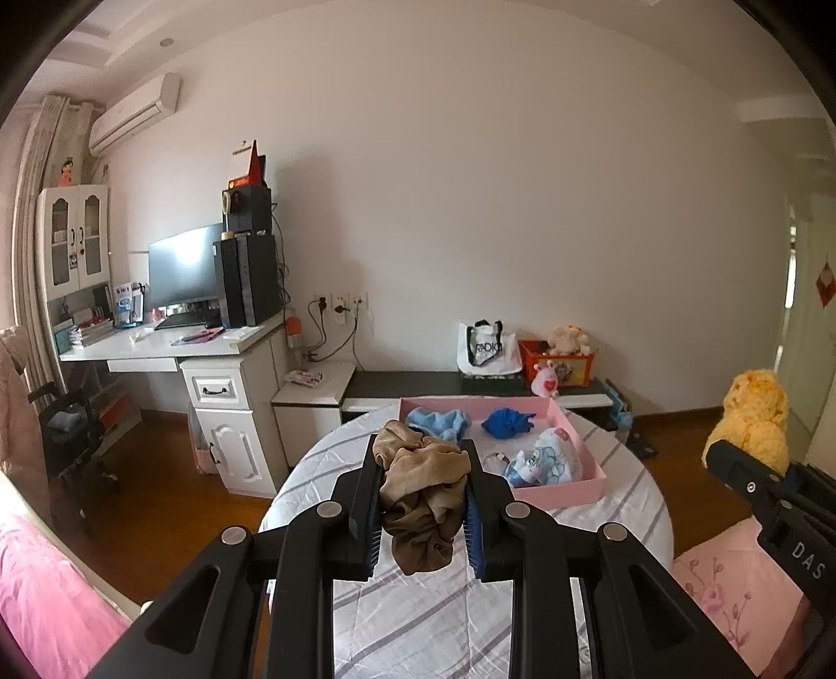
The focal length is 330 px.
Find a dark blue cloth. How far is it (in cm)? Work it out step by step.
Location: (507, 423)
Edge pixels: (504, 440), (511, 408)
Span in pixels = √((511 - 504)² + (440 - 408)²) = 33 px
Physical span ≈ 5.8 cm
Depth = focal length · physical span / span in pixels = 330 · 5.8 / 33 = 58.0 cm
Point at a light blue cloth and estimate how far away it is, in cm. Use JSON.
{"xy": [438, 423], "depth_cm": 55.8}
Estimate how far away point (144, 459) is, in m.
1.515
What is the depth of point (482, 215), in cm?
140.7
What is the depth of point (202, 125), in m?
1.200
